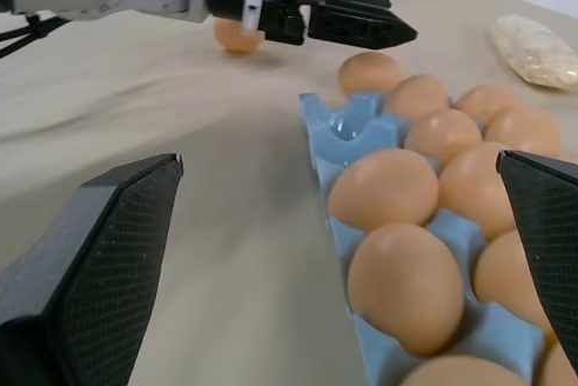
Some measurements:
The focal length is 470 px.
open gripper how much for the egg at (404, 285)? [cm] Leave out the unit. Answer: 4.3
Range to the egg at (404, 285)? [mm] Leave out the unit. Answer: 161
